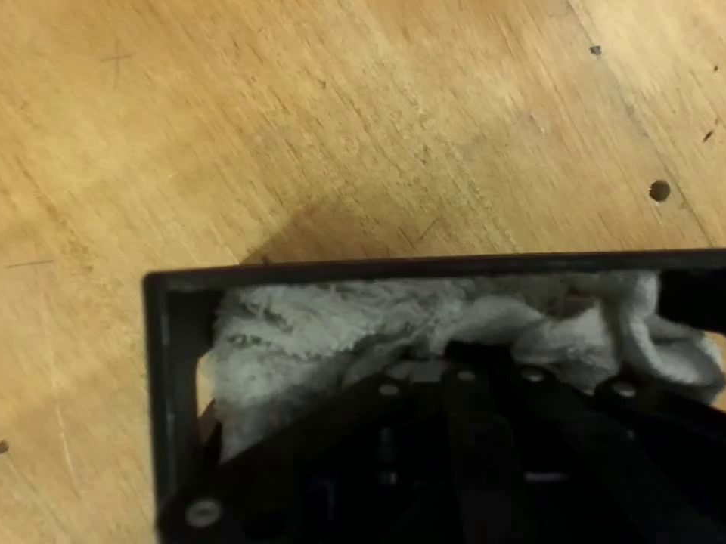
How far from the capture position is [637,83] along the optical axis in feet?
0.81

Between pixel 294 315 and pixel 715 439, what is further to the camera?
pixel 294 315

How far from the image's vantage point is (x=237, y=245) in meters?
0.23

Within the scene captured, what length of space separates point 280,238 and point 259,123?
4.9 centimetres

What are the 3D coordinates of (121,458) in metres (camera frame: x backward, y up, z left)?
(-0.234, -0.079, 0.102)

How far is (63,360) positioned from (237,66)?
142mm

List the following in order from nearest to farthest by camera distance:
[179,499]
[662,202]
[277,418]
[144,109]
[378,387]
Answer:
1. [179,499]
2. [378,387]
3. [277,418]
4. [144,109]
5. [662,202]

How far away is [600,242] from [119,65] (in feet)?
0.72

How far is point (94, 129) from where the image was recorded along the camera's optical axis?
0.747ft

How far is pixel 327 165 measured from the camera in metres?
0.24

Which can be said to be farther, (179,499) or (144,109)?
(144,109)

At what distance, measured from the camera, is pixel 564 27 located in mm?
244

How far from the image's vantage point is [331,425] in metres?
0.11

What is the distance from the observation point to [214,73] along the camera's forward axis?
0.23m

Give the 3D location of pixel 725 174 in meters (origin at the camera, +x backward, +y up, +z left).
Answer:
(-0.254, 0.045, -0.167)

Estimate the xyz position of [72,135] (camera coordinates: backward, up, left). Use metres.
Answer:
(-0.227, 0.056, 0.118)

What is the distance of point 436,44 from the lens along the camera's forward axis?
239 millimetres

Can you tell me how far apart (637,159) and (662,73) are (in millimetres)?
40

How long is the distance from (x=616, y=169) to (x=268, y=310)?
18.2cm

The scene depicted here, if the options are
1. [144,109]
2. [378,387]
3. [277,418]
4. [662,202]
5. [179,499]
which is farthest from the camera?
[662,202]

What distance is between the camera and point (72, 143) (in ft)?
0.75

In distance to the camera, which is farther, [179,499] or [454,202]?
[454,202]

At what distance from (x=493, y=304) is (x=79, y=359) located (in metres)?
0.18
